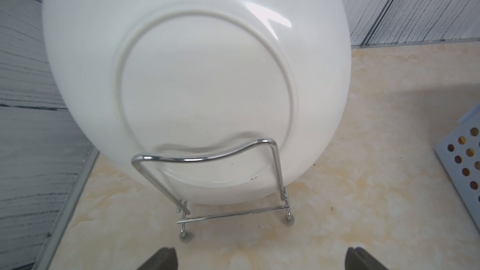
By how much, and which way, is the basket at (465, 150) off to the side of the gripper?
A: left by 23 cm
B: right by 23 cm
B

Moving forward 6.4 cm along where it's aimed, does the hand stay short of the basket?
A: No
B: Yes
B

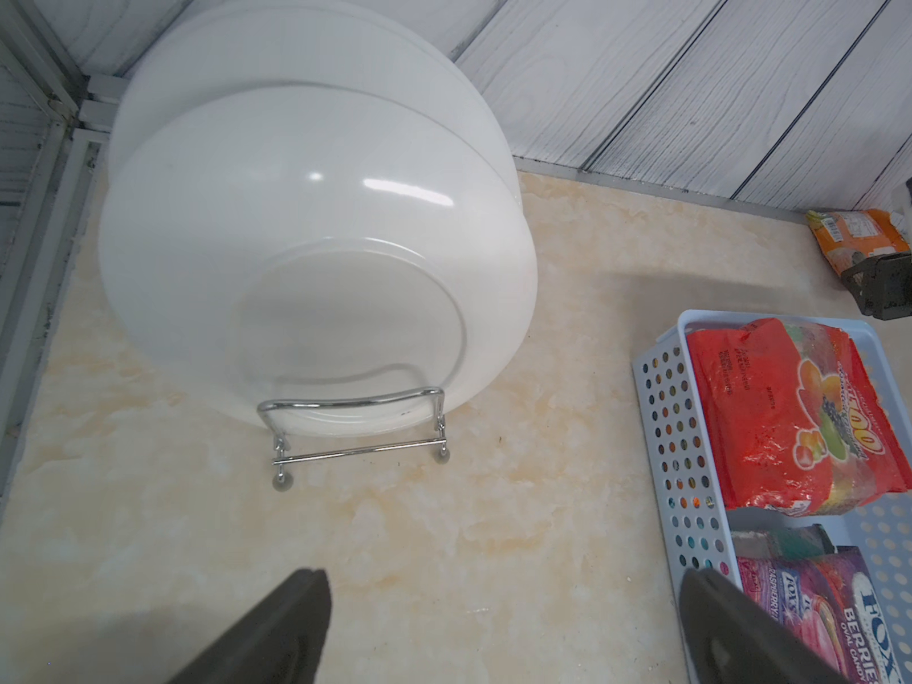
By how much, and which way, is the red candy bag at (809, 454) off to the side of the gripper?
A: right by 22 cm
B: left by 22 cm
A

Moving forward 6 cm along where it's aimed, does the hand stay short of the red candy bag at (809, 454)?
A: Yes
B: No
A

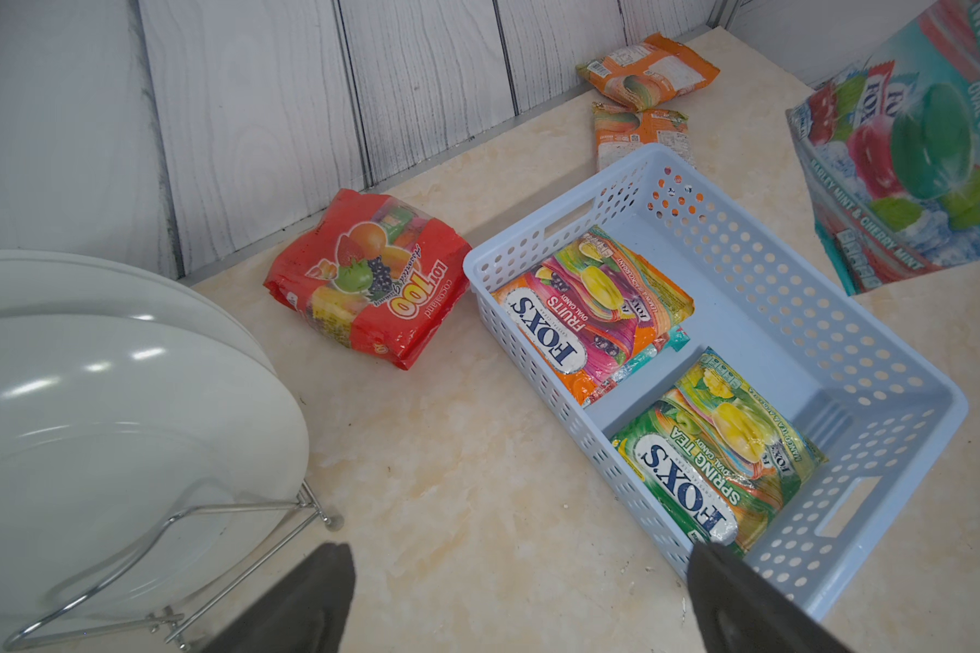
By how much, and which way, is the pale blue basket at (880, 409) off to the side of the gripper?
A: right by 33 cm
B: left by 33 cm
A

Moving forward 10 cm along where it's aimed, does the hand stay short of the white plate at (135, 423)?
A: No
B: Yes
A

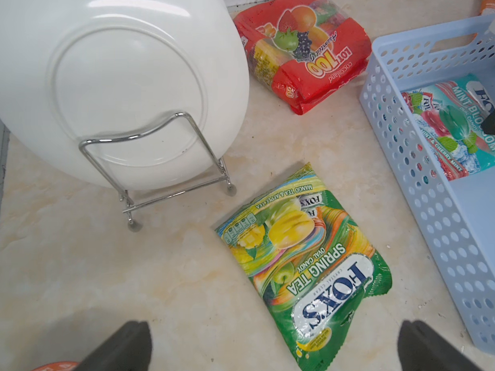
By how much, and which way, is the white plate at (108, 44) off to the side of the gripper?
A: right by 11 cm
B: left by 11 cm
B

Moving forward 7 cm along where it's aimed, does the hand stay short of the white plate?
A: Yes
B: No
A

